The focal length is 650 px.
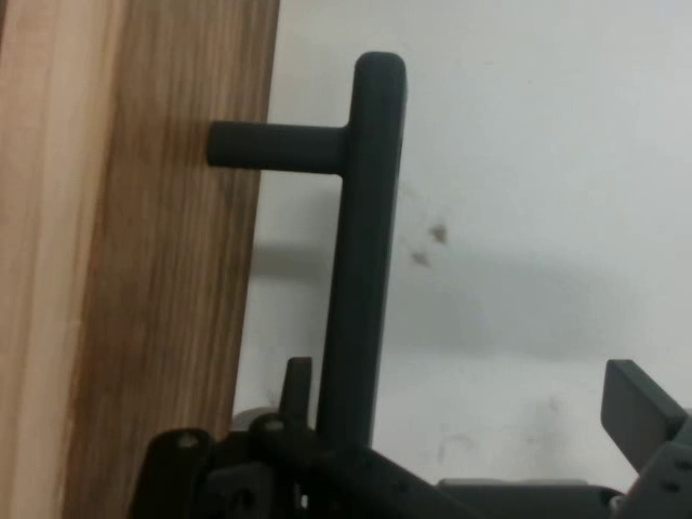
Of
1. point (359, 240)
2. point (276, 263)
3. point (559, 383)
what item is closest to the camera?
point (359, 240)

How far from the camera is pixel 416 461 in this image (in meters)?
0.240

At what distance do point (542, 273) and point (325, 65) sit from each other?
0.384 feet

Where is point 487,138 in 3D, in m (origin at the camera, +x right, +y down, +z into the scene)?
(0.053, -0.045, 0.248)

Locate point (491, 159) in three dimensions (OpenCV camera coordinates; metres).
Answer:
(0.054, -0.038, 0.247)

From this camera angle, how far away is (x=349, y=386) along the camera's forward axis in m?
0.137

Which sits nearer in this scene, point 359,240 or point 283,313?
point 359,240

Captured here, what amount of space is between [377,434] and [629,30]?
0.176 m

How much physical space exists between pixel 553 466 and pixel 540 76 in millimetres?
143

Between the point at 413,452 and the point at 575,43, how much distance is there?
16.3cm

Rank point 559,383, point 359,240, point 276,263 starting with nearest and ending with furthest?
point 359,240 < point 559,383 < point 276,263

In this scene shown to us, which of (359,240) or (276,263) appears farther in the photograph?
(276,263)

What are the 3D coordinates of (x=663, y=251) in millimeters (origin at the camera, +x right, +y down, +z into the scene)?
(112, -3, 233)

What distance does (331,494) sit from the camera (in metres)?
0.108

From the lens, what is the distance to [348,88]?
0.260 metres

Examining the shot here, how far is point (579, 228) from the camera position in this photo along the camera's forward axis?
0.784ft

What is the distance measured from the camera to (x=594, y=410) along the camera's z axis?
0.760ft

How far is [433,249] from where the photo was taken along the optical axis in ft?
0.811

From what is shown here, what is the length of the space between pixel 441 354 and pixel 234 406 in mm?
82

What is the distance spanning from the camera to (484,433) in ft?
0.778

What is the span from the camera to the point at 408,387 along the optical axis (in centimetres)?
24.3

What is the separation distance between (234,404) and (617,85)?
187 millimetres
